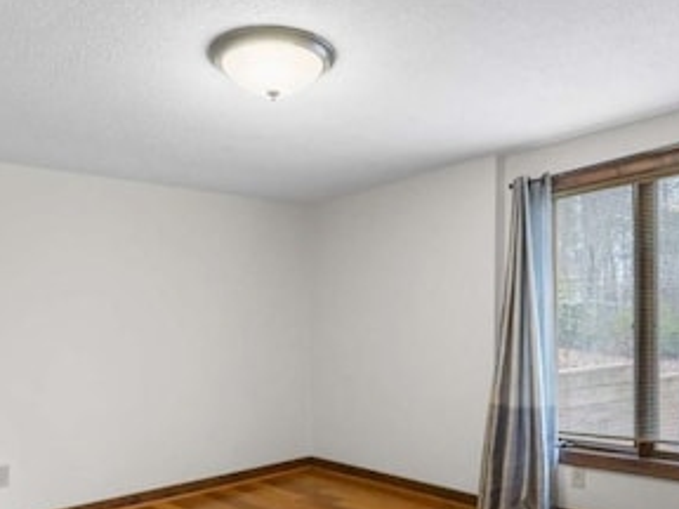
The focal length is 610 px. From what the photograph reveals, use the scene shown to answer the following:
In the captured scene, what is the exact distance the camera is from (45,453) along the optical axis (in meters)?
4.17

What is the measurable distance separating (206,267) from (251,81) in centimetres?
275

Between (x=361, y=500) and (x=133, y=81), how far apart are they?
321cm

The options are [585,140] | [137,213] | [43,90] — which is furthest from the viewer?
[137,213]

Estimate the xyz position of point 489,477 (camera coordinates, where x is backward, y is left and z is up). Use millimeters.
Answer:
(-3889, -1011, -1504)

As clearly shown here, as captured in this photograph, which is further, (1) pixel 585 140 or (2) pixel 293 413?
(2) pixel 293 413

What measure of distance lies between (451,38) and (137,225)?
309 cm

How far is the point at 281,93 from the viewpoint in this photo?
275cm

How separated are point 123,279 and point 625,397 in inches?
142

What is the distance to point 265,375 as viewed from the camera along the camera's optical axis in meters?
5.48

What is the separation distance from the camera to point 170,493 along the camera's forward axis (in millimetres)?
4680

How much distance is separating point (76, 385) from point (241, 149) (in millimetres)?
2056

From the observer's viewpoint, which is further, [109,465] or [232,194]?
[232,194]

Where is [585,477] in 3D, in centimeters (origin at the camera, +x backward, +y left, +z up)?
(-366, -157, -142)

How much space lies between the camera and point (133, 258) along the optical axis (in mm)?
4782

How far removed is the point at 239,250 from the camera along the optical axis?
5.43 meters

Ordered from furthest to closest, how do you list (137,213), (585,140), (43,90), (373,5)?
(137,213) → (585,140) → (43,90) → (373,5)

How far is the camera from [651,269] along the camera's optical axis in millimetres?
3567

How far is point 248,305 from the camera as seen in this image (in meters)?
5.44

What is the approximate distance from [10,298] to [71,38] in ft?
7.49

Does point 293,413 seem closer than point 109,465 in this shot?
No

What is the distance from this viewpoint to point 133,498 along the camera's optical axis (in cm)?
449

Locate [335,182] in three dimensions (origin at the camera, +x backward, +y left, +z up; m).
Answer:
(-5.06, 0.01, 0.54)
